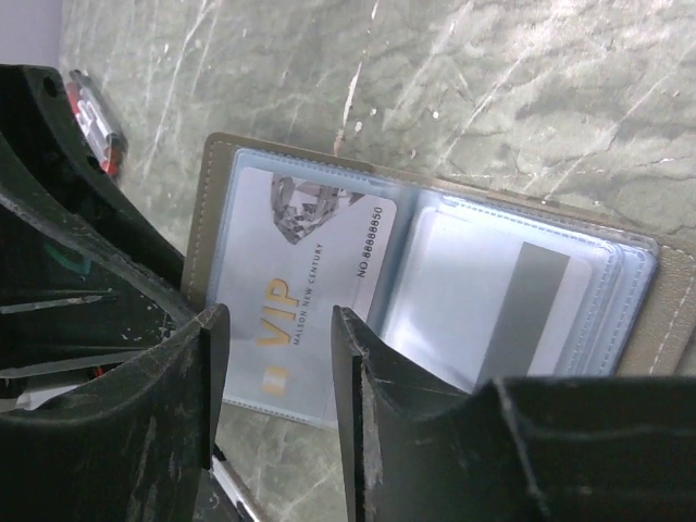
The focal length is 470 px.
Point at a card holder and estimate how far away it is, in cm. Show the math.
Position in the image: (498, 276)
Endpoints: (186, 261), (673, 365)
Span in the image = √((673 - 186)² + (365 - 261)²) = 498 px
Physical span ≈ 14.2 cm
Depth = focal length × physical span / span in the image = 470 × 14.2 / 498 = 13.4 cm
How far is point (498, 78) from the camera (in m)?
0.144
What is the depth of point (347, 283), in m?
0.154
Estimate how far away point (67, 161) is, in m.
0.173
